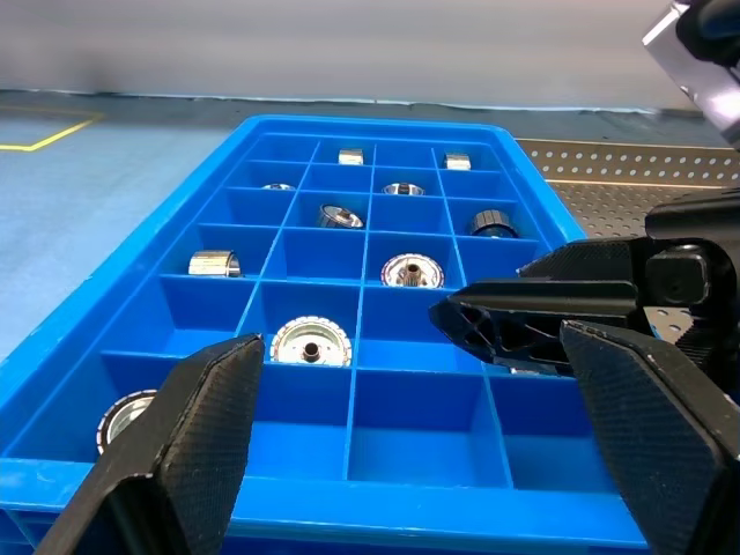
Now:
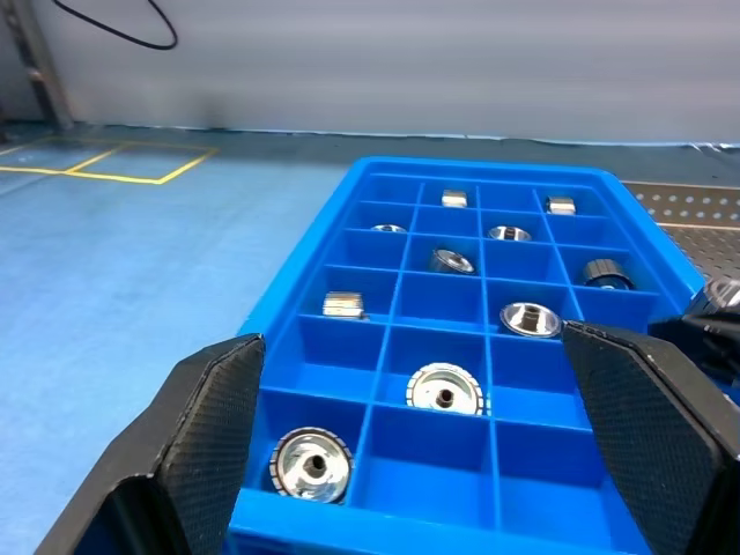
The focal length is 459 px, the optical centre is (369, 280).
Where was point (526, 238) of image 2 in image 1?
[420, 193]
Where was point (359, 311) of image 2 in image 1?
[227, 269]
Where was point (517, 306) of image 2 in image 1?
[401, 258]
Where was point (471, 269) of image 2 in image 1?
[360, 225]
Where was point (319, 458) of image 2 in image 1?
hidden
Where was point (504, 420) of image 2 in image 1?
[369, 369]
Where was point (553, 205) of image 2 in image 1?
[450, 161]
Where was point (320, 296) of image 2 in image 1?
[188, 255]
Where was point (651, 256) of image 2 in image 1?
[532, 203]
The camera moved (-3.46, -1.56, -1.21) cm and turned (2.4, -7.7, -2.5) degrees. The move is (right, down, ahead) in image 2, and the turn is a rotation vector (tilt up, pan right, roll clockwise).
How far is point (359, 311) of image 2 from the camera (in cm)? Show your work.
In image 1: (227, 269)
Lens distortion: small
Corrected for the turn = (227, 269) rotated by (-2.4, 7.7, 2.5) degrees = (292, 284)
Shift in x = 292 − 359 = -67 px
Pixels from centre = 292 − 369 = -77 px
Depth = (focal length × move right − pixels from centre × move ahead) ÷ shift = (459 × (-3.46) − (-77) × (-1.21)) ÷ (-67) = (-1588.14 − 93.17) ÷ (-67) = -1681.31 ÷ (-67) = 25.1 cm
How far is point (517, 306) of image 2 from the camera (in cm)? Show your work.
In image 1: (401, 258)
Lens distortion: small
Corrected for the turn = (401, 258) rotated by (-2.4, 7.7, 2.5) degrees = (464, 280)
Shift in x = 464 − 517 = -53 px
Pixels from centre = 464 − 369 = 95 px
Depth = (focal length × move right − pixels from centre × move ahead) ÷ shift = (459 × (-3.46) − 95 × (-1.21)) ÷ (-53) = (-1588.14 − (-114.95)) ÷ (-53) = -1473.19 ÷ (-53) = 27.8 cm
